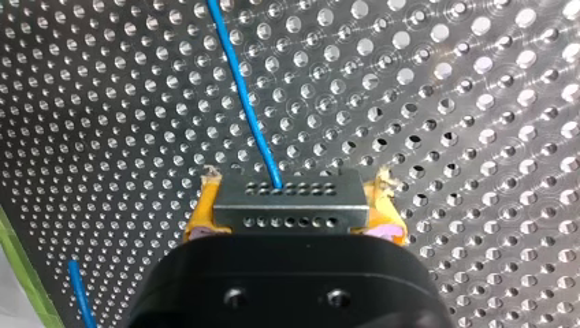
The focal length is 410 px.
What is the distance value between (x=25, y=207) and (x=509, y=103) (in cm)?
46.1

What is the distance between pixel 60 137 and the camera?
0.363 meters

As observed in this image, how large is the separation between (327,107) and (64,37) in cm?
20.9

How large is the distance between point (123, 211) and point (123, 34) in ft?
0.536

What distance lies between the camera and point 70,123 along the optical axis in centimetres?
35.5

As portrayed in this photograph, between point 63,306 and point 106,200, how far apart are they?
0.215m

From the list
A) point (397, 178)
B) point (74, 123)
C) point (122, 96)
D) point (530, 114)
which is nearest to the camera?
point (530, 114)

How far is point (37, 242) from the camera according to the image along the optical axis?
457mm

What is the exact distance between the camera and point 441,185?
0.838 feet

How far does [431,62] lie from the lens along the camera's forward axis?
22.5cm

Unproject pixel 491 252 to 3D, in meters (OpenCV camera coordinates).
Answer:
(0.130, 0.053, 0.263)

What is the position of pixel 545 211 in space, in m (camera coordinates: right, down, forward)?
(0.149, 0.025, 0.239)

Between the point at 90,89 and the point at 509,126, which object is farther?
the point at 90,89

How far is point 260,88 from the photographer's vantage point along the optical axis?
0.270 m

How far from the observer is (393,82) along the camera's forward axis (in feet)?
0.779

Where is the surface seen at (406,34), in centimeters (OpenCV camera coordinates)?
(6.4, -7.3, 22.4)

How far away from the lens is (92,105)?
332 millimetres

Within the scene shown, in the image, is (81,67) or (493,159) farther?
(81,67)

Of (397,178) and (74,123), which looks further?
(74,123)

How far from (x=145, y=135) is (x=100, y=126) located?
0.146 feet

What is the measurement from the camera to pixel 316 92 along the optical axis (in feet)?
0.845

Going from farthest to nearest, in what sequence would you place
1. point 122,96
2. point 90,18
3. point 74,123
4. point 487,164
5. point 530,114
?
1. point 74,123
2. point 122,96
3. point 90,18
4. point 487,164
5. point 530,114

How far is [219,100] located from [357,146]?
10.1cm
